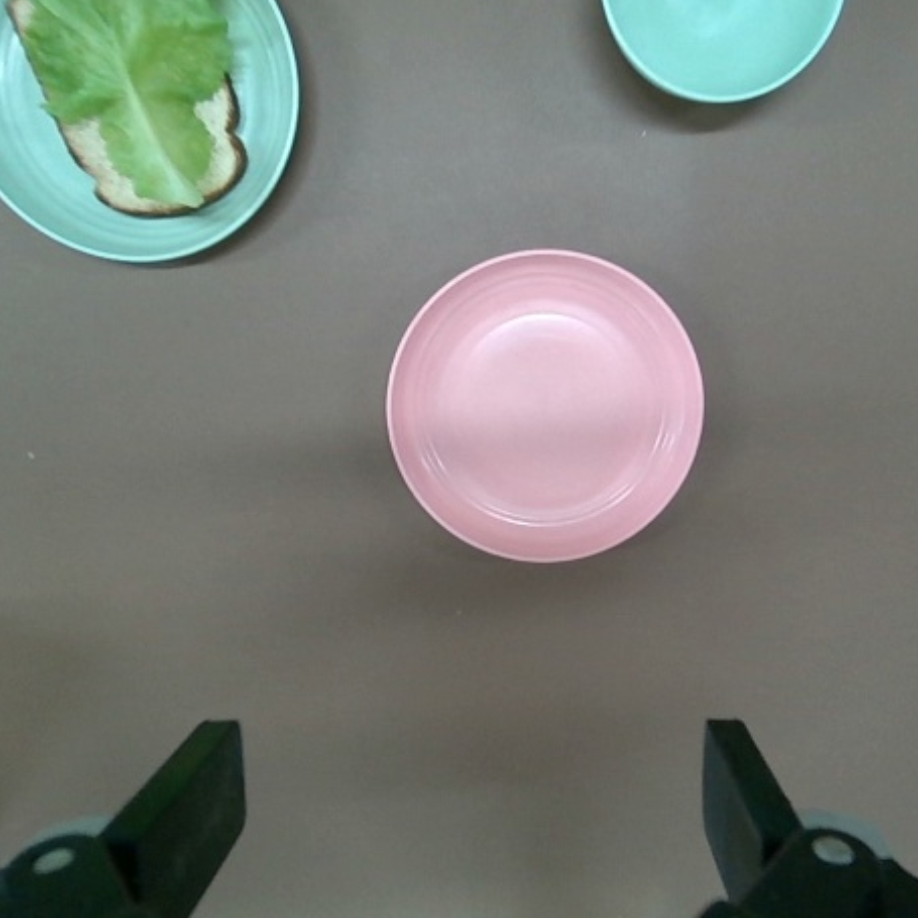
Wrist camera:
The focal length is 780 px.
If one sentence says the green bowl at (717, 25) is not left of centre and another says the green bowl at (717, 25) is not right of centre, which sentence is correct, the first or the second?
the first
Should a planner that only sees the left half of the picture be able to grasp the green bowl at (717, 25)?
no
